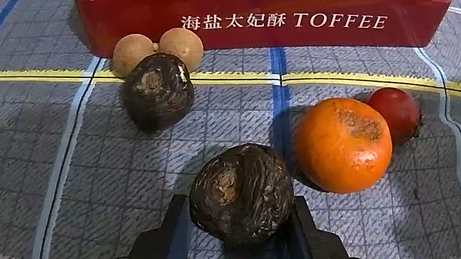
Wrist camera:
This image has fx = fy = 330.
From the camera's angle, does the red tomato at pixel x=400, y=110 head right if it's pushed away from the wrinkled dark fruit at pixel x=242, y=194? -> Yes
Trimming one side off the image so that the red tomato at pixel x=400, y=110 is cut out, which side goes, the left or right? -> Right
